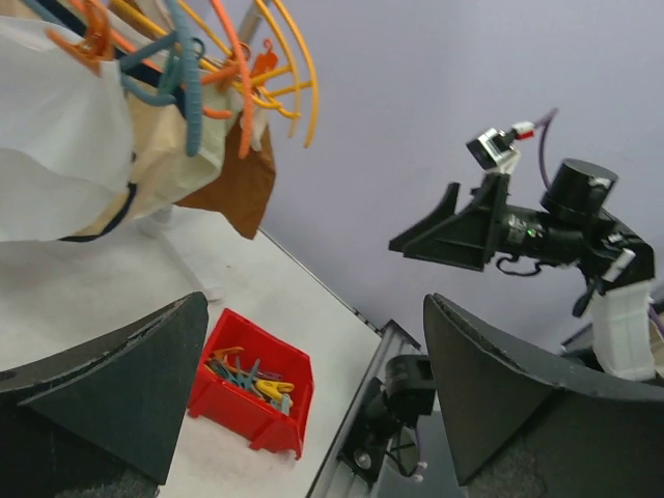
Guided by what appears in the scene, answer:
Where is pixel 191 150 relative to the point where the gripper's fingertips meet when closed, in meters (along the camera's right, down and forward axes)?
(-0.084, -0.083, 0.112)

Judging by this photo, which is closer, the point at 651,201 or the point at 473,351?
the point at 473,351

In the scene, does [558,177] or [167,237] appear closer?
[558,177]

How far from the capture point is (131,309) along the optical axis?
1.839 ft

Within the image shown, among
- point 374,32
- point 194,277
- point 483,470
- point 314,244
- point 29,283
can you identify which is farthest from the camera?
point 314,244

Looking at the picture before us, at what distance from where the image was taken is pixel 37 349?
44.9cm

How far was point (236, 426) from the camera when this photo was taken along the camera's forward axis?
1.682 feet

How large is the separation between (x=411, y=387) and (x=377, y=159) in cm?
47.1

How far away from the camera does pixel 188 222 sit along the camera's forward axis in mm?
772

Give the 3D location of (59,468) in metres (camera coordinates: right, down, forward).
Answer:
(-0.047, 0.037, 0.069)

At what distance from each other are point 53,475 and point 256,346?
0.515m

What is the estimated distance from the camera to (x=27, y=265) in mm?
516

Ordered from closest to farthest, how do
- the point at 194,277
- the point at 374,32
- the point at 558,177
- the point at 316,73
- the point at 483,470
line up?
the point at 483,470 < the point at 558,177 < the point at 194,277 < the point at 374,32 < the point at 316,73

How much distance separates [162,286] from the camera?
24.51 inches

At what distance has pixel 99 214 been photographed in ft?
1.135

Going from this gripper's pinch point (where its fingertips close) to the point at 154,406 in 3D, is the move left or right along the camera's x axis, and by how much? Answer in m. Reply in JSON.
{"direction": "left", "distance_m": 0.040}

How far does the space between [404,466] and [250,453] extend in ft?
0.882

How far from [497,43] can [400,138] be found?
0.233m

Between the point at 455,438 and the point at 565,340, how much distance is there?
85.5cm

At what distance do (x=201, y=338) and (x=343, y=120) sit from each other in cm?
77.2

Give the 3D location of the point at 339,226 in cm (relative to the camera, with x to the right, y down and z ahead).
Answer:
(2.2, -6.1, 92.3)

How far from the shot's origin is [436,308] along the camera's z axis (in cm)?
13.2

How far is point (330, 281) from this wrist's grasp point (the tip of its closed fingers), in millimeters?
826

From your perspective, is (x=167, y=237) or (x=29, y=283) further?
(x=167, y=237)

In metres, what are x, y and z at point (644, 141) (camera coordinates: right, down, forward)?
(0.531, -0.189, 0.680)

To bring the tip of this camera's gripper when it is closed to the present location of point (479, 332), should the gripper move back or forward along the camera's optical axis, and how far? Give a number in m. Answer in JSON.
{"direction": "back", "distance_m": 0.048}

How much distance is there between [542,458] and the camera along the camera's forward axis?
2.61 inches
